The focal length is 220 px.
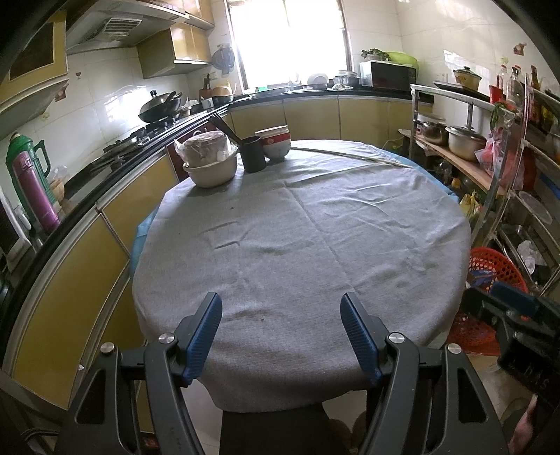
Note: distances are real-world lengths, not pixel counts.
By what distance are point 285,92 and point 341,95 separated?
454 millimetres

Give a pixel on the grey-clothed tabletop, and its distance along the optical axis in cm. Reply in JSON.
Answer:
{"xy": [315, 238], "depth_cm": 39.0}

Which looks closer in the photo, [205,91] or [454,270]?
[454,270]

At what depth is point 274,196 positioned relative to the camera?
52.4cm

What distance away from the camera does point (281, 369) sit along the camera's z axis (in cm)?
22.7

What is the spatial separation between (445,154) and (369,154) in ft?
1.438

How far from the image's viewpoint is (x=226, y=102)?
5.264 feet

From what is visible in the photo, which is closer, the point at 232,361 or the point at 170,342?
the point at 170,342

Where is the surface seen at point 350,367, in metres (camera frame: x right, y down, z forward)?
(0.085, 0.152, 0.214)

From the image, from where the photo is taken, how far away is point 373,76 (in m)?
1.267

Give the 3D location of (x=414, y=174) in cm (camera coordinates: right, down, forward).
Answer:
(38.2, -18.5, 50.4)

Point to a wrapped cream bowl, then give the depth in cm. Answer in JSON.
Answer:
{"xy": [210, 168], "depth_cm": 56.4}

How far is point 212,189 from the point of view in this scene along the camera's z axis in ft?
1.995

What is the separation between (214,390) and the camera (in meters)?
0.229

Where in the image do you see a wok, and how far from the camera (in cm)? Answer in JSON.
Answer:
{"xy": [159, 107], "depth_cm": 94.6}

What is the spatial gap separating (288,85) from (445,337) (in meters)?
2.082

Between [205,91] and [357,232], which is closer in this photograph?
[357,232]

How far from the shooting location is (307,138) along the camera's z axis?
1575mm

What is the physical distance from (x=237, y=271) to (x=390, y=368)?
0.317m

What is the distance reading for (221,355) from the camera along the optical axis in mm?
249
